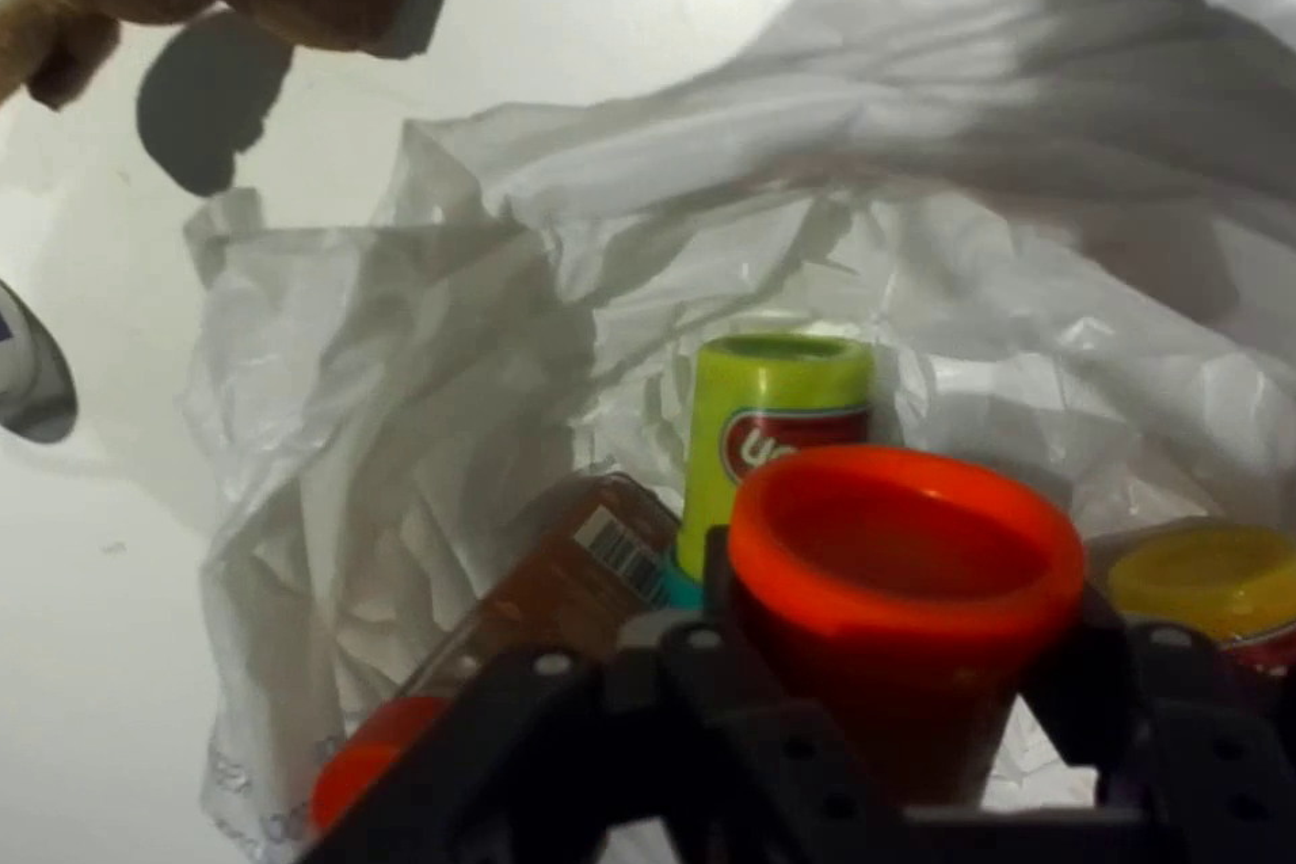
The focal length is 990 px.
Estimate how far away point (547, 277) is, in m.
0.196
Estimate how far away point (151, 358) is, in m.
0.293
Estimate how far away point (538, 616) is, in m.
0.200
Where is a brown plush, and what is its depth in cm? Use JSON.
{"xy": [33, 42], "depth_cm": 19.5}
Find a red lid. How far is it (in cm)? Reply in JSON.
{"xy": [900, 551], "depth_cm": 16.6}
